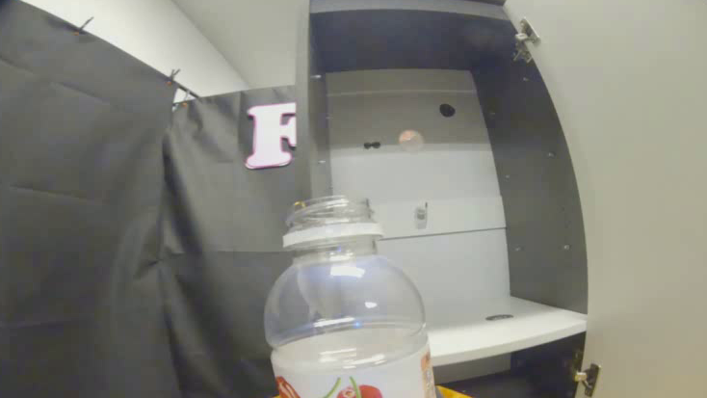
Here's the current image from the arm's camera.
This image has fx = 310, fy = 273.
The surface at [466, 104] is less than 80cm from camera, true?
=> Yes
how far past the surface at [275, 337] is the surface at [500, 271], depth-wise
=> Approximately 23.1cm
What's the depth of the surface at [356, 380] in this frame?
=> Approximately 8.4cm
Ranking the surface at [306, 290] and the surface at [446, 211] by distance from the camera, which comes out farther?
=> The surface at [446, 211]
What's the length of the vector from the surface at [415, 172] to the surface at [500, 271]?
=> Approximately 17.1cm
